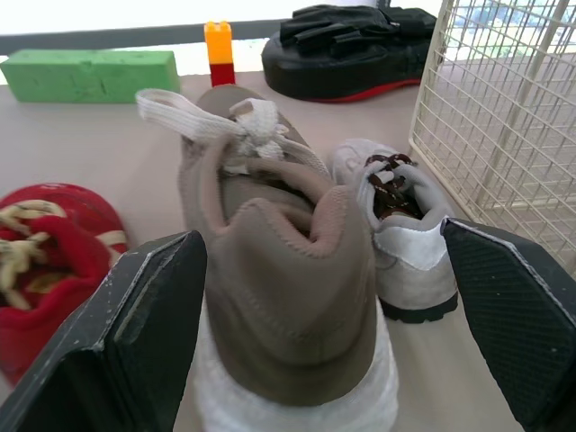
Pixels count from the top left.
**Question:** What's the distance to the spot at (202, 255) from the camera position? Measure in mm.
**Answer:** Depth: 90 mm.

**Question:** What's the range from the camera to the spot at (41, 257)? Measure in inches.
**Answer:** 6.5 in, roughly.

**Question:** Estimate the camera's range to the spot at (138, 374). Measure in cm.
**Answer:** Estimated at 5.8 cm.

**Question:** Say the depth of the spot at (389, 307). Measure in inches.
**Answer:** Around 7.7 in.

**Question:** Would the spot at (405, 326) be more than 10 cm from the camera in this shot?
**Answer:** yes

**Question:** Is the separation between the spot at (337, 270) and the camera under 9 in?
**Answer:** yes

